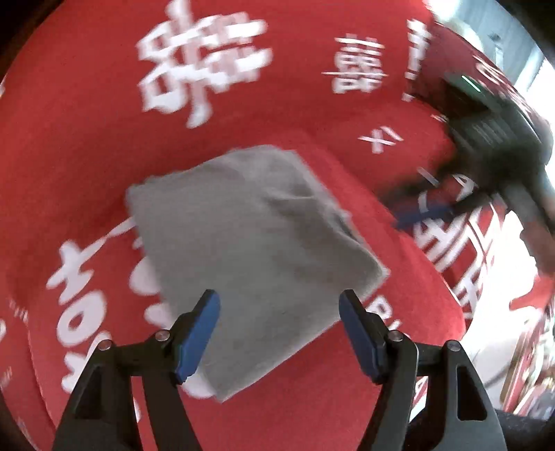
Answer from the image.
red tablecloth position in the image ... (104, 146)
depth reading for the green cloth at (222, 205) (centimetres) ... not in view
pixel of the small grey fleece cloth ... (250, 243)
